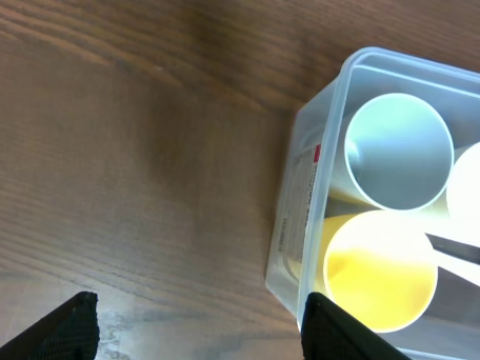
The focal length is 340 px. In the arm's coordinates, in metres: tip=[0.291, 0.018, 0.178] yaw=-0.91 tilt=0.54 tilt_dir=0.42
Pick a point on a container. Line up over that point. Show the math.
Container: pixel (467, 338)
Where the gripper would land: (159, 247)
Gap right in the image ≈ 0.284 m
Gap up in the image ≈ -0.085 m
Image right, in the arm's axes = (cos(yaw), sin(yaw)) = (cos(-0.91), sin(-0.91)) = (0.614, -0.790)
Image up, in the arm's axes = (-sin(yaw), cos(yaw)) = (0.790, 0.614)
Move = gap right × image right + gap up × image up = 0.284 × (0.614, -0.790) + (-0.085) × (0.790, 0.614) = (0.107, -0.277) m
New position = tip + move = (0.291, 0.018) + (0.107, -0.277) = (0.398, -0.259) m
Distance to move = √(0.107² + (-0.277)²) = 0.297 m
Lined up before moving (within 0.02 m)? 0.297 ≥ 0.02, so no
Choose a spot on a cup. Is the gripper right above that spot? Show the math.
Cup: pixel (395, 156)
Where the gripper would land: (159, 247)
Gap right in the image ≈ 0.175 m
Gap up in the image ≈ 0.073 m
Image right, in the arm's axes = (cos(yaw), sin(yaw)) = (cos(-0.91), sin(-0.91)) = (0.614, -0.790)
Image up, in the arm's axes = (-sin(yaw), cos(yaw)) = (0.790, 0.614)
Move = gap right × image right + gap up × image up = 0.175 × (0.614, -0.790) + 0.073 × (0.790, 0.614) = (0.165, -0.093) m
New position = tip + move = (0.291, 0.018) + (0.165, -0.093) = (0.456, -0.075) m
Distance to move = √(0.165² + (-0.093)²) = 0.189 m
Lined up (within 0.02 m)? 0.189 ≥ 0.02, so no
